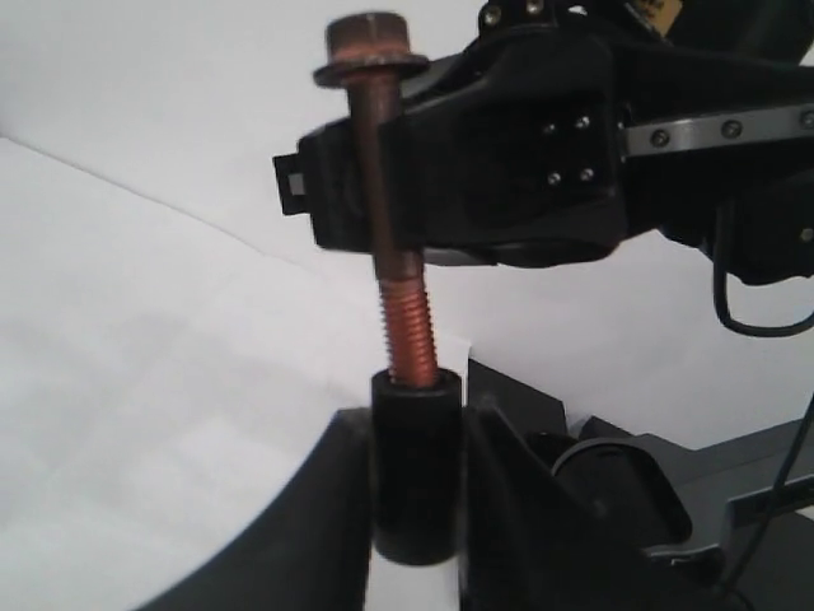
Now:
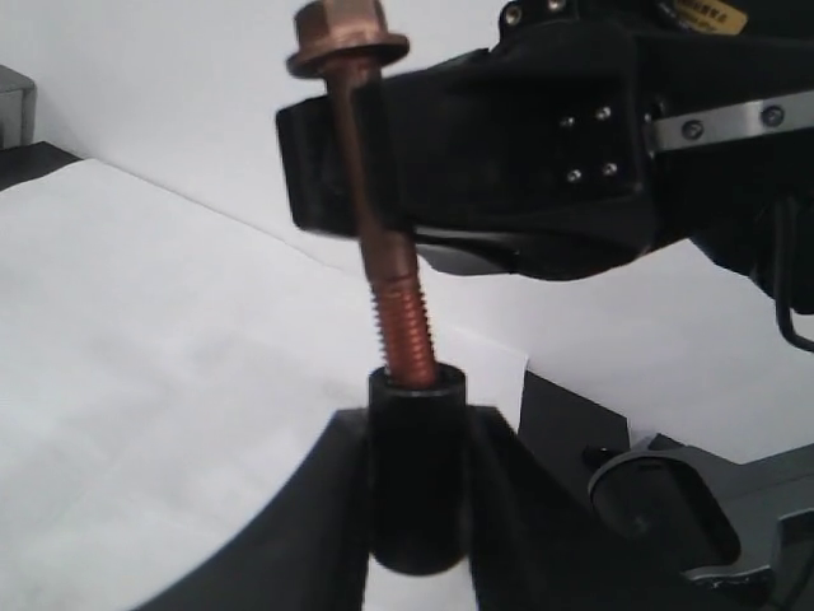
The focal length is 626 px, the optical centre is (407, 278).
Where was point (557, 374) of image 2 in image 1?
[498, 361]
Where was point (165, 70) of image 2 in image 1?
[89, 41]
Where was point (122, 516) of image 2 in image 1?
[63, 526]
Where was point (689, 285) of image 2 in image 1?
[625, 274]
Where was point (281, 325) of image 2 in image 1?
[222, 316]
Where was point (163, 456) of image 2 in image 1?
[103, 459]
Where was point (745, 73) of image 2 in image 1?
moved
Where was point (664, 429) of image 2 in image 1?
[598, 412]
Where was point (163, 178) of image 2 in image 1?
[84, 158]
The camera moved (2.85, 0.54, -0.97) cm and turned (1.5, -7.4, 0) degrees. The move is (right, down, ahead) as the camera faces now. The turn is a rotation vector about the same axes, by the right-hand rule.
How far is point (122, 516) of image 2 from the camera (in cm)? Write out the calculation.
Same point in image 1: (63, 526)
Lens distortion: small
Corrected for the turn = (63, 526) rotated by (-1.5, 7.4, 0) degrees = (159, 530)
Shift in x = 159 - 122 = 37 px
Pixels from centre = 159 - 407 = -248 px
Depth = (focal length * move right - pixels from centre * move ahead) / shift = (626 * 2.85 - (-248) * (-0.97)) / 37 = (1784.1 - 240.56) / 37 = 1543.54 / 37 = 41.7 cm
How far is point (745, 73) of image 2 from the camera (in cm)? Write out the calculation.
Same point in image 1: it moved, so can't triangulate
Depth by eye ~ 13.7 cm
